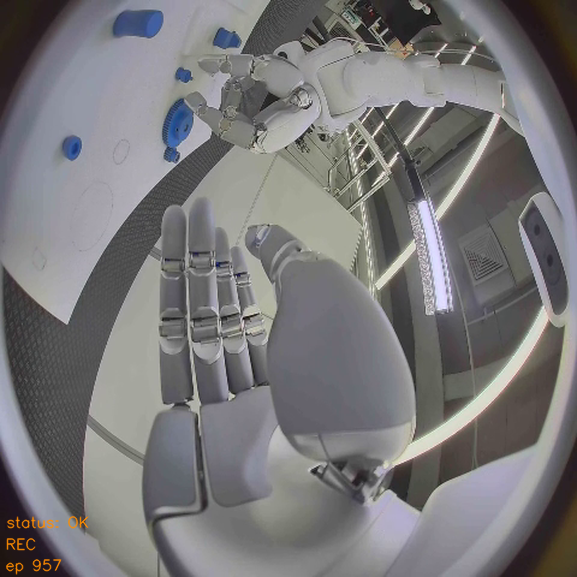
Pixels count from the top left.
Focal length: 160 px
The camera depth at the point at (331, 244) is 1.406 metres.
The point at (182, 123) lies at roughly 0.149 metres from the camera.
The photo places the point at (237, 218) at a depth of 1.079 metres.
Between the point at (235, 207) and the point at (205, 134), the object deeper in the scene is the point at (235, 207).
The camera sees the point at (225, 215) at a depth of 1.043 metres.
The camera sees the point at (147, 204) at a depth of 0.197 metres.
